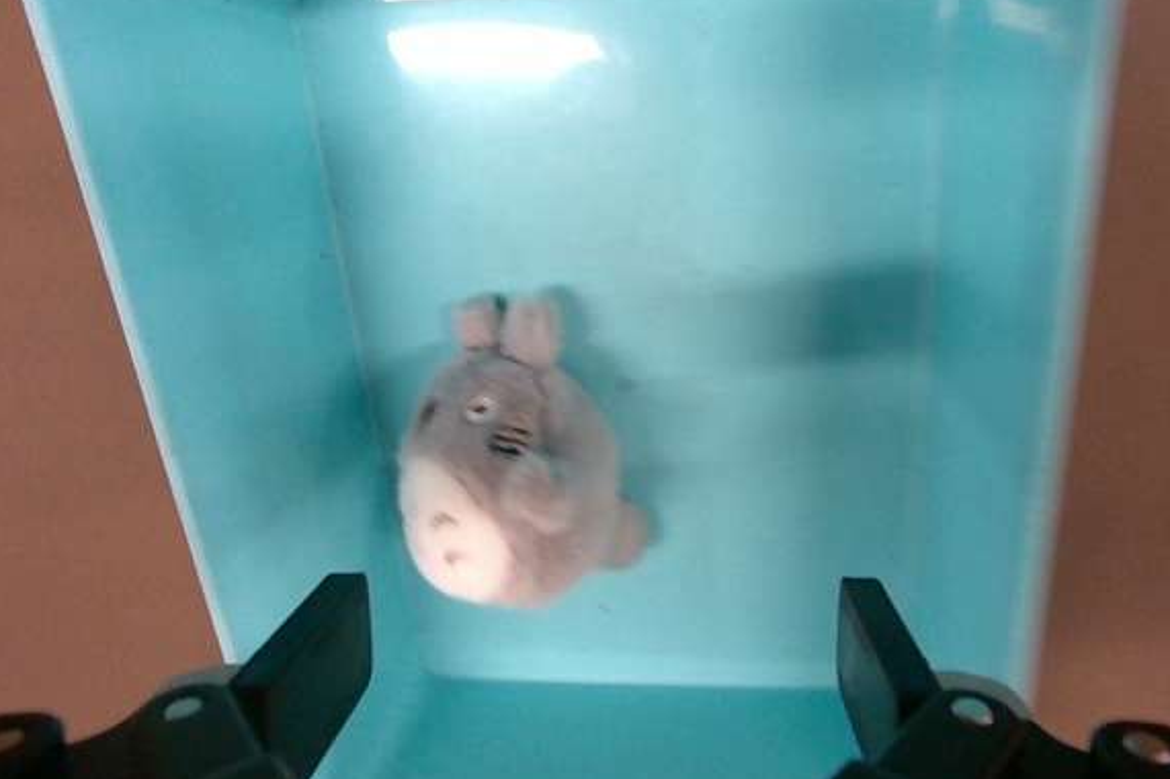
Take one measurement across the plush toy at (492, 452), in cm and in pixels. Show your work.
Real size ≈ 9.0 cm
Edges: (449, 360), (560, 596)
Size in pixels = sqrt((560 - 449)^2 + (596 - 360)^2) = 261 px
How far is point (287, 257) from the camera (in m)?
0.27
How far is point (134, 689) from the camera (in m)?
0.39
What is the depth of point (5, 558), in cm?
36.9
